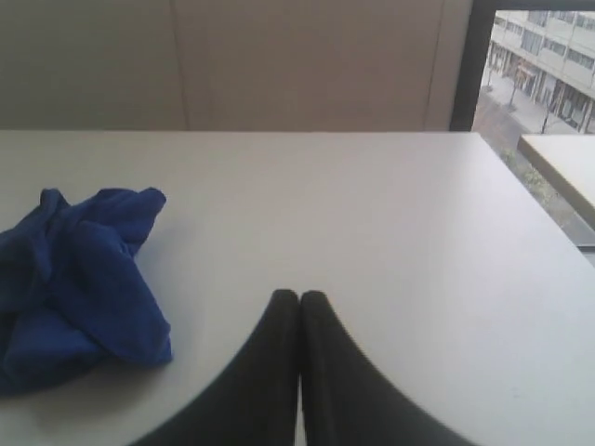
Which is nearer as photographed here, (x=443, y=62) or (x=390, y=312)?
(x=390, y=312)

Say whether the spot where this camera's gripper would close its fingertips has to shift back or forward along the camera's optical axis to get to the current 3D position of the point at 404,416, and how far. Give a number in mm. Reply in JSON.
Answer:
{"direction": "back", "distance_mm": 54}

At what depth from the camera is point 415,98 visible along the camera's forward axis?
3.521ft

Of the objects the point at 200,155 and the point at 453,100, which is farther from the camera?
the point at 453,100

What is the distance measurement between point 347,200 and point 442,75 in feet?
2.108

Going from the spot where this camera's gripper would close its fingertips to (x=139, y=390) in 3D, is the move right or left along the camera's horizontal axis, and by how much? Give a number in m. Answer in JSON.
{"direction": "left", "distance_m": 0.109}

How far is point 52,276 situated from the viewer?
0.331 meters

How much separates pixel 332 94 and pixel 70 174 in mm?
617

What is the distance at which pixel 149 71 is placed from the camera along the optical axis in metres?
0.996

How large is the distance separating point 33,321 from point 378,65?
88.9cm

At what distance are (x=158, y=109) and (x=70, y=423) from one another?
0.842 m

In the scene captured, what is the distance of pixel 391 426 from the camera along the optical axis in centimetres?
6.3

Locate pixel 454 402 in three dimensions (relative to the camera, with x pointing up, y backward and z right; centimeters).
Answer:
(-13.3, -30.8, 10.5)

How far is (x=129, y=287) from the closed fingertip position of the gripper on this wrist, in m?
0.254

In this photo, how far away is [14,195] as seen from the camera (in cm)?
56.3

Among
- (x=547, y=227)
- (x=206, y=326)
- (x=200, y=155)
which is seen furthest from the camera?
(x=200, y=155)

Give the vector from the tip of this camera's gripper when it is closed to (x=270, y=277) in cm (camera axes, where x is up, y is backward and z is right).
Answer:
(-3.5, -30.3, -2.6)

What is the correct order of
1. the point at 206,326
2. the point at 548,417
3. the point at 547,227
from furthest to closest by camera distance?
1. the point at 547,227
2. the point at 206,326
3. the point at 548,417

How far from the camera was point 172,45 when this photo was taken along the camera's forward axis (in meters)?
0.976

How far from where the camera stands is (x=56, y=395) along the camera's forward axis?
31.5cm

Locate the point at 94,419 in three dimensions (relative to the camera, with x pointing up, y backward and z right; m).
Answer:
(-0.140, -0.299, -0.130)

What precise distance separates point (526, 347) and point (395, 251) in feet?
0.481

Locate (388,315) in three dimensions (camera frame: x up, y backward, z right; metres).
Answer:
(-0.093, -0.380, 0.076)

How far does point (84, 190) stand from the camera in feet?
1.884

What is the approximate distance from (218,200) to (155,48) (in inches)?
22.37

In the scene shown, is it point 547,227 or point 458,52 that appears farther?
point 458,52

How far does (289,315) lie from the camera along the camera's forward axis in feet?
0.328
